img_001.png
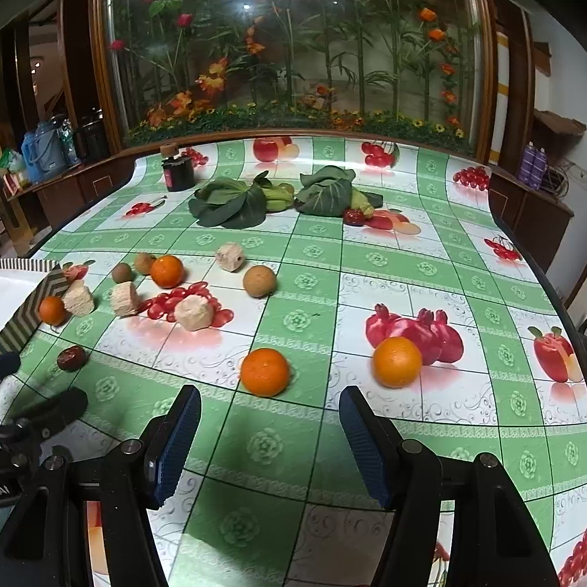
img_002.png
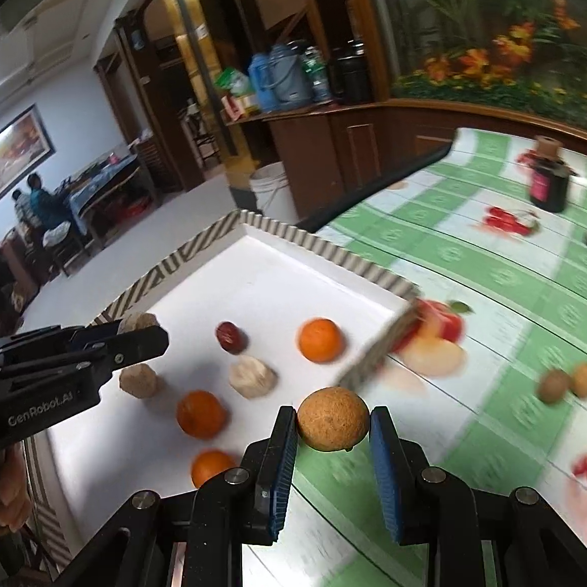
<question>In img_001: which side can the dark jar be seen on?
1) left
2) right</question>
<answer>1</answer>
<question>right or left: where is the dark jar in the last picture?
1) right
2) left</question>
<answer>1</answer>
